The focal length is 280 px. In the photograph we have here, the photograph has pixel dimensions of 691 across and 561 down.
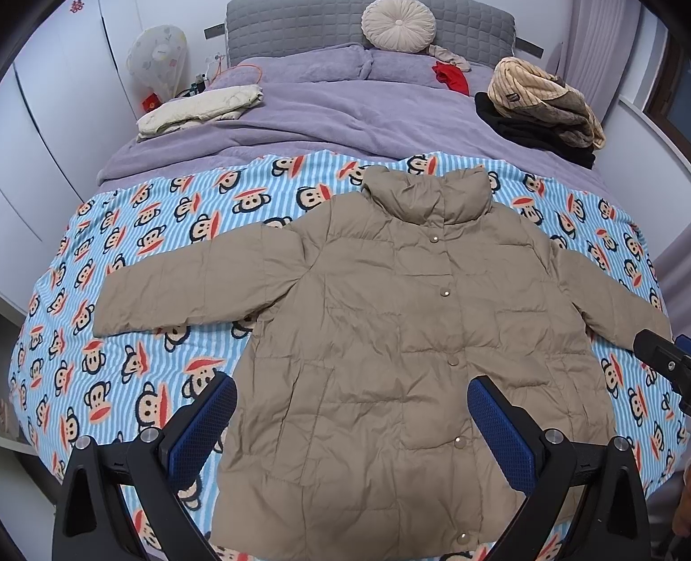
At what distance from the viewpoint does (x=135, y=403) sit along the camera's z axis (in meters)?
0.30

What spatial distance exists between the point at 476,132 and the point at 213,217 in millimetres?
716

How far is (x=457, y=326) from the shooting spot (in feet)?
1.13

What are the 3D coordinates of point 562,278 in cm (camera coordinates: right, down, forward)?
(37.3, -1.0, 37.0)

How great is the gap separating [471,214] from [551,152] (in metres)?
0.57

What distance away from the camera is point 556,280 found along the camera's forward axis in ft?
1.22

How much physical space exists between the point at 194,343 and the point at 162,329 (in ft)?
0.24

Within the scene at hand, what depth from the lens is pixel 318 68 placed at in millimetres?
992

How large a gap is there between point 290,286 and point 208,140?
22.94 inches

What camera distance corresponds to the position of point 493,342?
0.33 meters

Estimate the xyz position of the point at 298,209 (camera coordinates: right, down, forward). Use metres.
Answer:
(-0.089, -0.133, 0.504)

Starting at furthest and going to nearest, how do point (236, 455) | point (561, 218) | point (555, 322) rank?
point (561, 218) → point (555, 322) → point (236, 455)

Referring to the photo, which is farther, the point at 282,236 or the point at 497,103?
the point at 497,103

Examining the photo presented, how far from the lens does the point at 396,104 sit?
2.391ft

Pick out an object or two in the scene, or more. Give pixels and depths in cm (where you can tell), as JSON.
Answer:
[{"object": "monkey-print blanket", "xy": [137, 362], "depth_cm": 34.8}, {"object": "cream folded garment", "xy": [199, 110], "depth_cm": 67.5}, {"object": "round cushion", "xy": [398, 22]}]

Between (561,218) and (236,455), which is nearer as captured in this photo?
(236,455)

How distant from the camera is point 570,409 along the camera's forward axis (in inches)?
10.00

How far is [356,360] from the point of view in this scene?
0.33m
